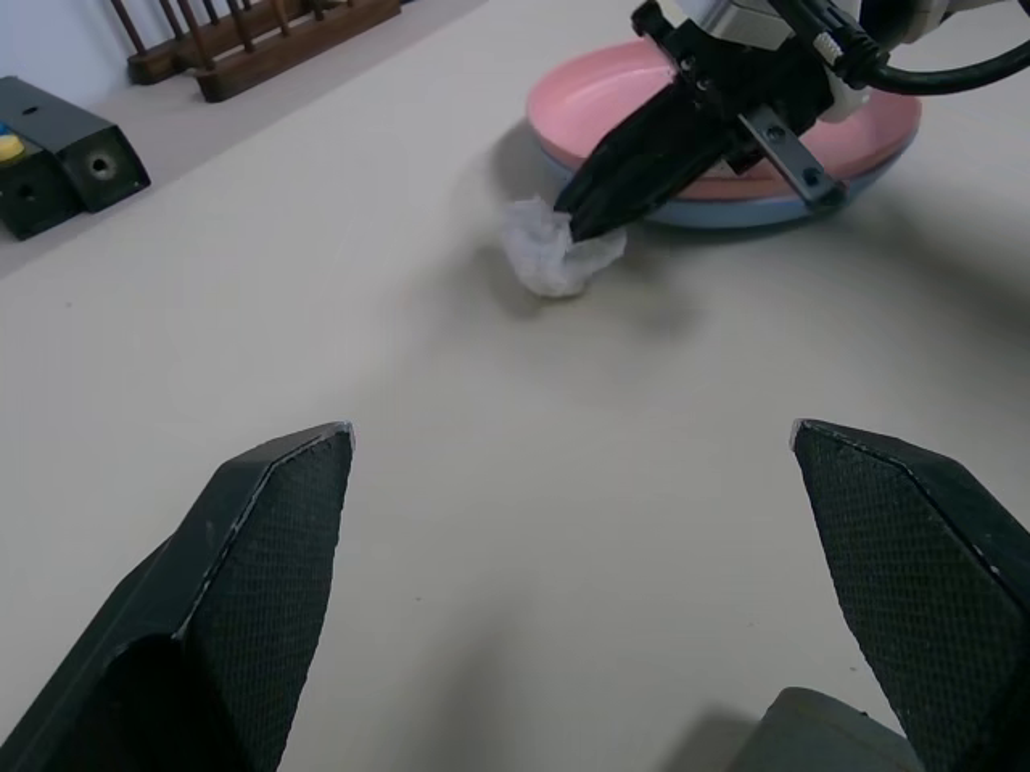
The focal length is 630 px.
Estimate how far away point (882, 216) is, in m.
0.287
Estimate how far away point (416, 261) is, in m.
0.306
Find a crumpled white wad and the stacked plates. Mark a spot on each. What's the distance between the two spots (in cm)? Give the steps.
Crumpled white wad: pixel (554, 258), depth ≈ 26.5 cm
Stacked plates: pixel (869, 135), depth ≈ 30.6 cm
Difference in the image plane ≈ 17.2 cm
Depth difference = 30.6 − 26.5 = 4.1 cm
Total distance = √(difference in the image plane² + depth difference²) = √(17.2² + 4.1²) = 17.7 cm
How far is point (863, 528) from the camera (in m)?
0.082
